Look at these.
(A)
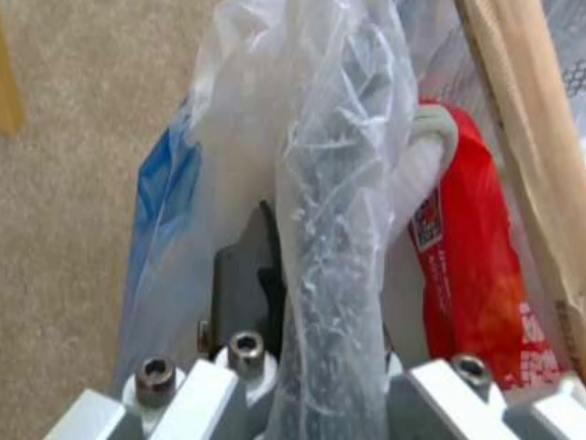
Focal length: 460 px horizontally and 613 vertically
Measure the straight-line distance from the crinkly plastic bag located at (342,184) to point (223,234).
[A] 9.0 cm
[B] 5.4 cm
B
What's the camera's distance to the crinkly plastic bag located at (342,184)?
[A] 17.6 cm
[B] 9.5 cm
B
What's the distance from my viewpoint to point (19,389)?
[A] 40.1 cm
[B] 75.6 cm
A
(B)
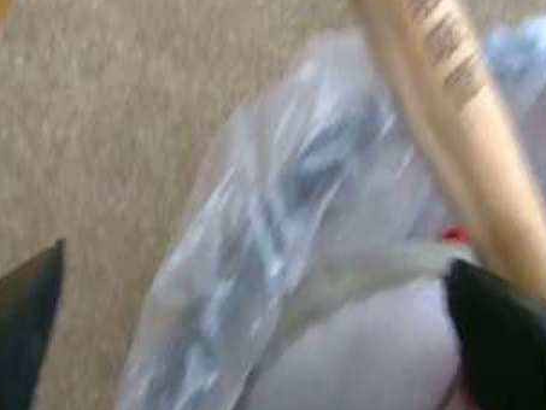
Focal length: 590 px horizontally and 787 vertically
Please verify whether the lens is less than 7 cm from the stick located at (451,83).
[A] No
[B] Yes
A
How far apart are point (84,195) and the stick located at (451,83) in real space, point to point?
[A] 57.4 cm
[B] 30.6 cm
B
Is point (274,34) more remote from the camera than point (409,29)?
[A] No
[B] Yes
B
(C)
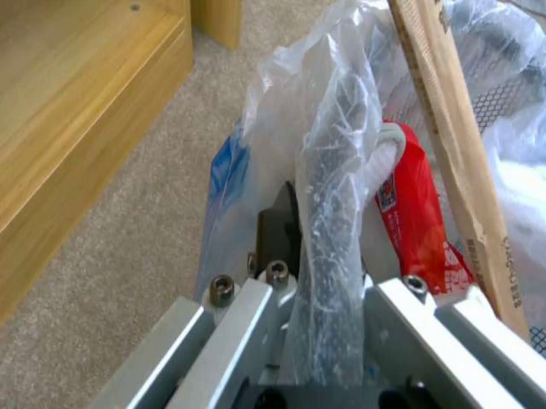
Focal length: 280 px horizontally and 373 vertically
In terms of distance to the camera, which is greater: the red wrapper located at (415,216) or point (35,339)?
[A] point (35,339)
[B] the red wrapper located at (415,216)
A
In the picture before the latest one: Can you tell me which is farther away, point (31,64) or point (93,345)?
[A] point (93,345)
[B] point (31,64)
B
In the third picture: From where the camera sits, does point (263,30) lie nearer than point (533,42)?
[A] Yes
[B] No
B
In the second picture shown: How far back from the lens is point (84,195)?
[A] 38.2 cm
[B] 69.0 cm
A
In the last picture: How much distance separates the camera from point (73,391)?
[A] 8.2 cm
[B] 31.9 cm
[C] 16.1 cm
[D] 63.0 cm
B
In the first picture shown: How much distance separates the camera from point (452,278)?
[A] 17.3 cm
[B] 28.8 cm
A
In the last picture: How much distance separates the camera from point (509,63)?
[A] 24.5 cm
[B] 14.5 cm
B
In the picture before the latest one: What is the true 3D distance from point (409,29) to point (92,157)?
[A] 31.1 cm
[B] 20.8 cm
A
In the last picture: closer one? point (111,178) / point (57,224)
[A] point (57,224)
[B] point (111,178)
A
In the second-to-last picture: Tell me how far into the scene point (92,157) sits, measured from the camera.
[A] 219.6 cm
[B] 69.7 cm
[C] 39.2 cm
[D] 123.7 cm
C
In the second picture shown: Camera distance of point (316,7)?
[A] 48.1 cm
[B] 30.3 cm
A
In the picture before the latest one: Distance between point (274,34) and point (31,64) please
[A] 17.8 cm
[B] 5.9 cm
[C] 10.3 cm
A
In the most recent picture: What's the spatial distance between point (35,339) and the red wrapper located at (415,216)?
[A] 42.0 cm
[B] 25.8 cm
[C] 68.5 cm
A
